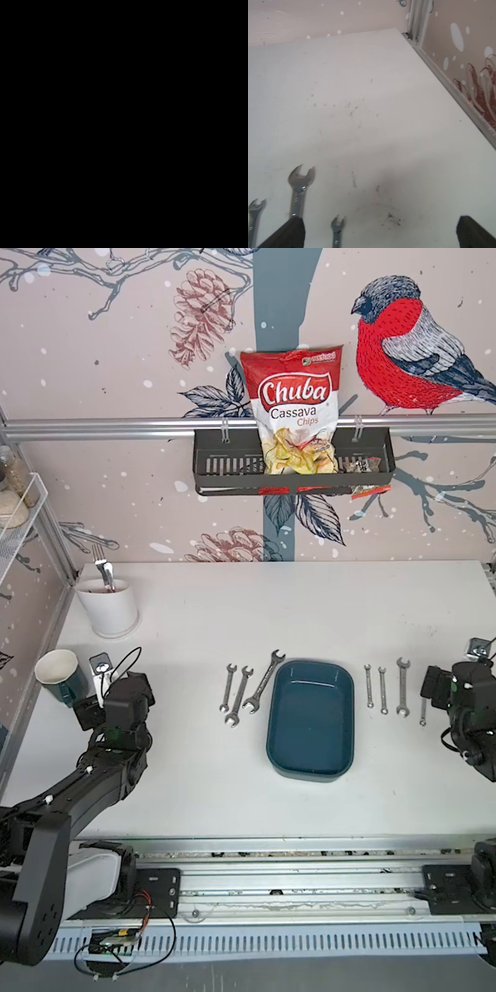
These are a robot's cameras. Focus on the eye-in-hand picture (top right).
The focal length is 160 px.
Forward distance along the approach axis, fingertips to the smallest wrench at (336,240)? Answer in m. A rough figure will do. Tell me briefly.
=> 0.05 m.
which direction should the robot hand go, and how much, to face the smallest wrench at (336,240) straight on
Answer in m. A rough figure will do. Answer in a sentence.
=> Adjust 0.05 m to the left and 0.09 m down.
